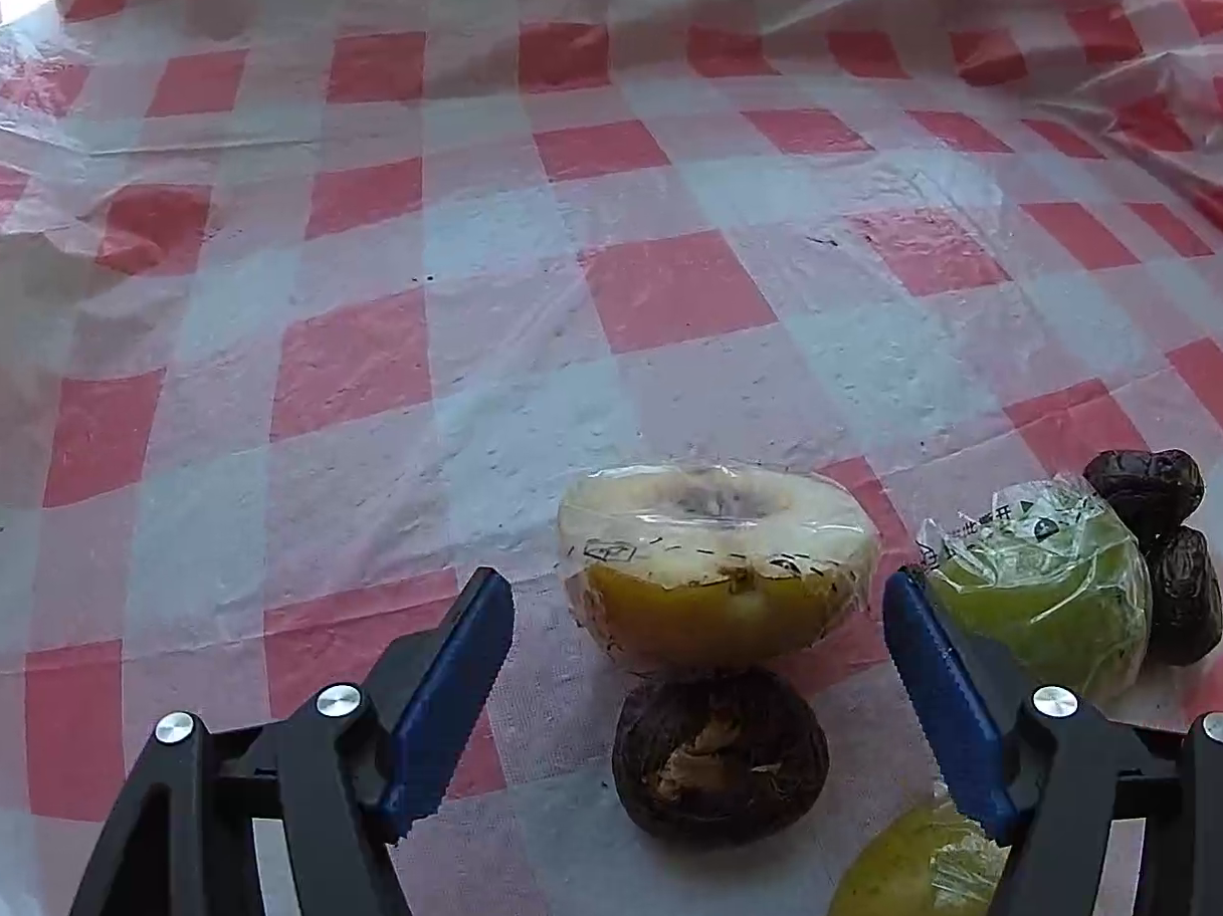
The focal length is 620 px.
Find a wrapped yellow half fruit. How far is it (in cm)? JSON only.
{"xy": [718, 563], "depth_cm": 9.5}
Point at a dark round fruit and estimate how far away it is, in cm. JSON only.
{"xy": [720, 754], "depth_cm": 9.9}
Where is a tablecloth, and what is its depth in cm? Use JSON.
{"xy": [496, 157], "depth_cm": 26.6}
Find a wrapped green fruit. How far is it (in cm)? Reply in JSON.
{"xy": [1049, 599], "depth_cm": 11.4}
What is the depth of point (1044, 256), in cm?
25.2
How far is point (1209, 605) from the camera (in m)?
0.118
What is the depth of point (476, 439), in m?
0.166
